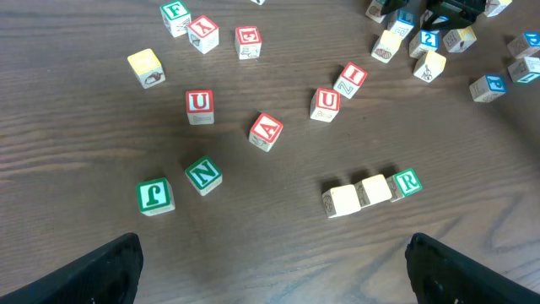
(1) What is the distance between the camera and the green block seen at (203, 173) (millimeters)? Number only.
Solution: 289
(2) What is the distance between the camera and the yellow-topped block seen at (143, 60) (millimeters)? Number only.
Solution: 324
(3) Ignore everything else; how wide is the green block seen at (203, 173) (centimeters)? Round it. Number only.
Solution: 3
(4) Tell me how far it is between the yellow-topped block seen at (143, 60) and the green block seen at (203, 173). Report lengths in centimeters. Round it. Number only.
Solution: 16
